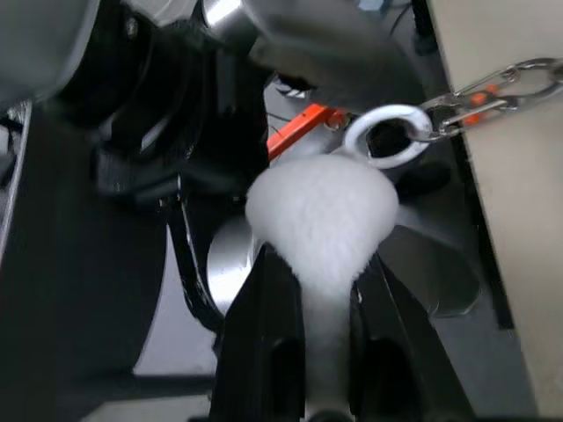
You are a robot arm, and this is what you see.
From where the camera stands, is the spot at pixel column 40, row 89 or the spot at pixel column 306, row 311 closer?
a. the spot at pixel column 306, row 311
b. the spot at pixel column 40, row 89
a

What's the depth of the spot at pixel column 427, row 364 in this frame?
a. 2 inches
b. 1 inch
a

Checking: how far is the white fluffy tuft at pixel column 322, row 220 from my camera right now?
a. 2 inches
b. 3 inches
b

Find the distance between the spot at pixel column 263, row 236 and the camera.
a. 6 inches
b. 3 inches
b

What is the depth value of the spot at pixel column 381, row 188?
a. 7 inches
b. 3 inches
b

